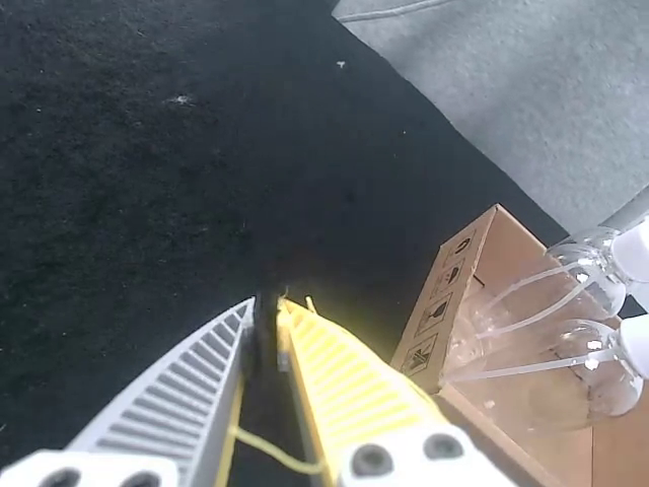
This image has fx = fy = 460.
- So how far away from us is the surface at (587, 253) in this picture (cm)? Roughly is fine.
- Maybe 23 cm.
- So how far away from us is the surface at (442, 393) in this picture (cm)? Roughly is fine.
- Maybe 18 cm.
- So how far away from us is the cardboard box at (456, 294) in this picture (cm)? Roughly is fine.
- Maybe 24 cm.
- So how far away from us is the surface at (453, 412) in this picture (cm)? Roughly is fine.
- Maybe 18 cm.
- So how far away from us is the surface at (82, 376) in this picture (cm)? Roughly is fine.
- Maybe 17 cm.
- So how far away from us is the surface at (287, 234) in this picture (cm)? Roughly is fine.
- Maybe 26 cm.
